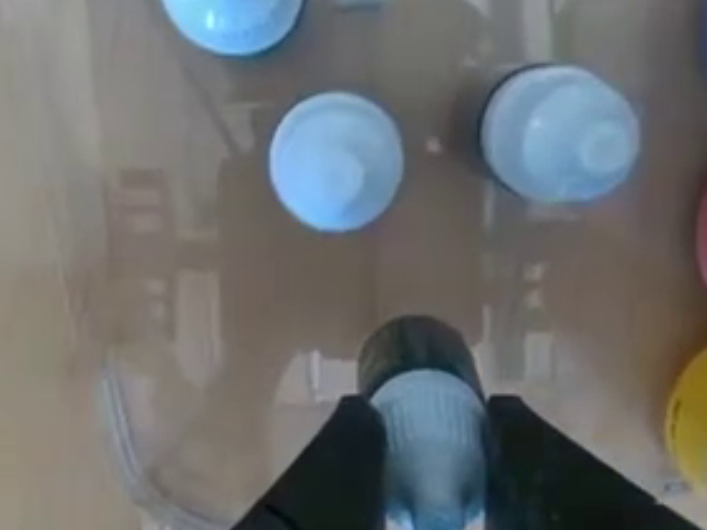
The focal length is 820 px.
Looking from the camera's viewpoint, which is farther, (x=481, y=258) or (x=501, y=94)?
(x=481, y=258)

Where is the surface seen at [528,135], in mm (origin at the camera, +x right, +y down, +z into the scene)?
(22, -17, 107)

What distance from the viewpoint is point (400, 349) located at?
0.11m

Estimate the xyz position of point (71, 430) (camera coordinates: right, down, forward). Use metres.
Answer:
(-0.048, 0.028, 0.139)

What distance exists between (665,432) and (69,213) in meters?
0.11

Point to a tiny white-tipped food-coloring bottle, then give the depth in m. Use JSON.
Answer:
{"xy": [420, 453], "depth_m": 0.089}

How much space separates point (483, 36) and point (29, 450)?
0.10m

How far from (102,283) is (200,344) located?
0.062ft

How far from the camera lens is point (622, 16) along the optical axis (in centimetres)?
13.0

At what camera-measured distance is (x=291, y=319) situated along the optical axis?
0.14 m

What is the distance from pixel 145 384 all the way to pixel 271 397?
0.02 meters

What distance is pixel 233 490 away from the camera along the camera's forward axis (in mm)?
144

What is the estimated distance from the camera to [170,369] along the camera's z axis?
0.448ft

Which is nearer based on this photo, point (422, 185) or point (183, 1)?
point (183, 1)

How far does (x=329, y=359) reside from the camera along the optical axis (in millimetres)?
138

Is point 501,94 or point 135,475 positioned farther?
point 135,475

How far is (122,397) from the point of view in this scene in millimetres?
138

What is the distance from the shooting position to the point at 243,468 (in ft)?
0.47
